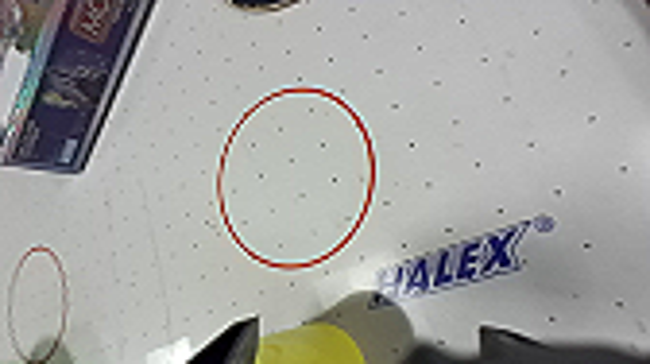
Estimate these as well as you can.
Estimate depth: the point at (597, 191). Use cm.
15.7 centimeters
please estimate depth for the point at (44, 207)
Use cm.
40.4 centimeters
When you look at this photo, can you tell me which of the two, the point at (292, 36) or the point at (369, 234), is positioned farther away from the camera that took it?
the point at (292, 36)
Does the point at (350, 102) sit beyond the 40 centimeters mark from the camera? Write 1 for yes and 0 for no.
0
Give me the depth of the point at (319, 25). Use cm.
24.4 centimeters
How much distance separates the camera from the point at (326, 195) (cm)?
22.6 centimeters
